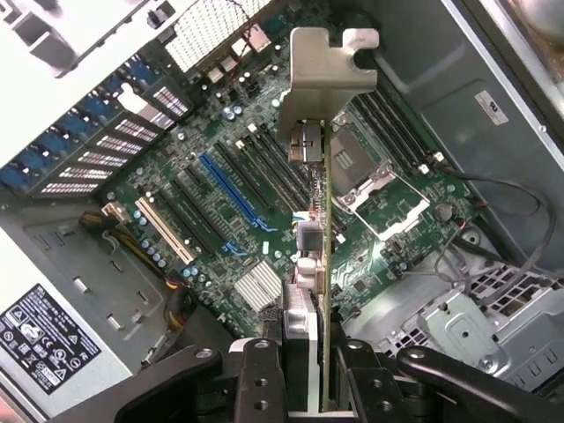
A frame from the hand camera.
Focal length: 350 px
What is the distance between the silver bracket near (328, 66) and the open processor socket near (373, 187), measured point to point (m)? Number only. 0.285
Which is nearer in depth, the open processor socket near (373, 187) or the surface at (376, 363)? surface at (376, 363)
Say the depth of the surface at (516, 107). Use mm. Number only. 247
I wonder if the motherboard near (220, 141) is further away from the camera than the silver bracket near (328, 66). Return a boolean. true
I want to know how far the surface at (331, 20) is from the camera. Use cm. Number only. 36.6
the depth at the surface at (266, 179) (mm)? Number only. 371
